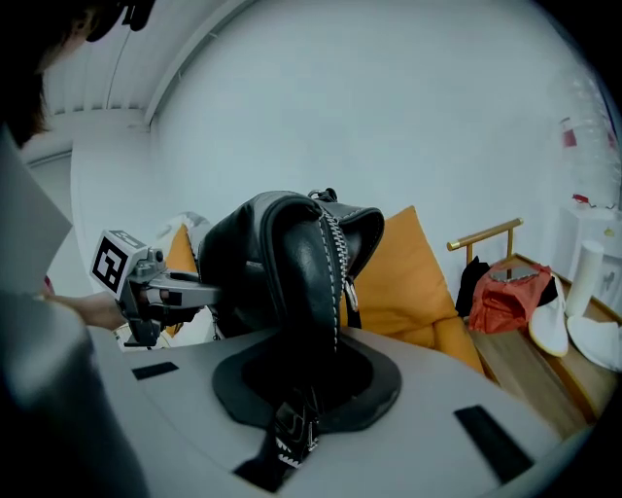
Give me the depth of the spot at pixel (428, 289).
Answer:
Close to 35.8 cm.
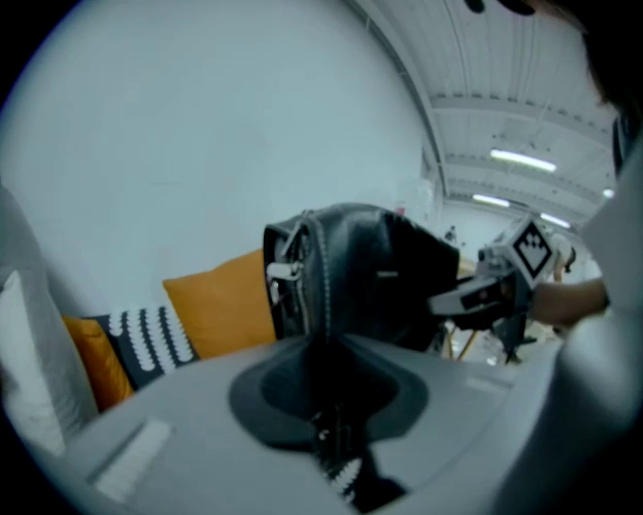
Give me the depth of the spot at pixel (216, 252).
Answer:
Close to 43.9 cm.
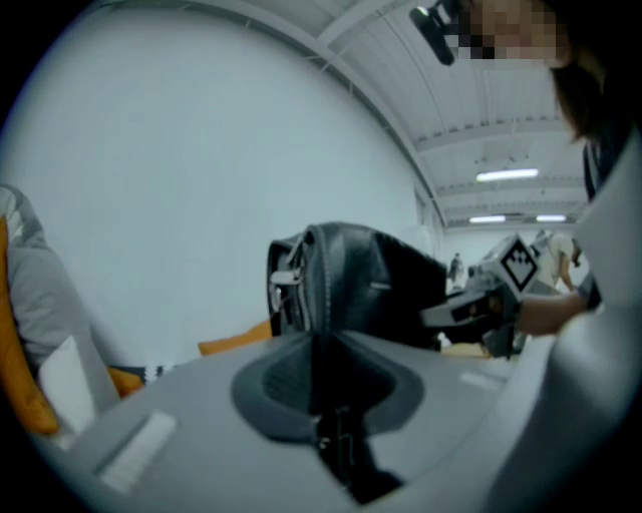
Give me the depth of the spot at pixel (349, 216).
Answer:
Close to 91.2 cm.
